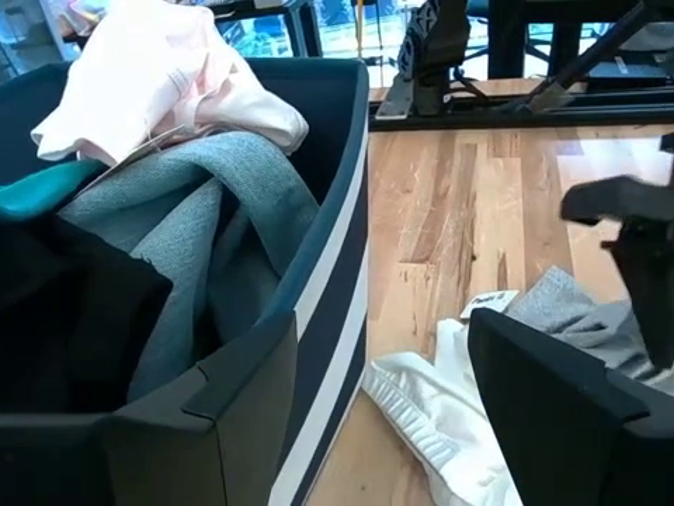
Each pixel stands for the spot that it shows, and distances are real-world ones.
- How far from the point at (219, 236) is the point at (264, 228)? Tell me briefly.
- Best guess: 2.5 centimeters.
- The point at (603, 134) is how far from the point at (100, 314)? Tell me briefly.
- Just about 86.3 centimeters.
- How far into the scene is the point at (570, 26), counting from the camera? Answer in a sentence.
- I'd say 120.1 centimeters.
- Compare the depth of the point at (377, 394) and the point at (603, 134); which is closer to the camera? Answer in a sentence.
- The point at (377, 394) is closer.
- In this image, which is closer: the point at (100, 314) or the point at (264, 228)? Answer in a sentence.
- The nearer one is the point at (100, 314).
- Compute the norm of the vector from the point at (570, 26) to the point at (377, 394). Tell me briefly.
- approx 123.8 centimeters
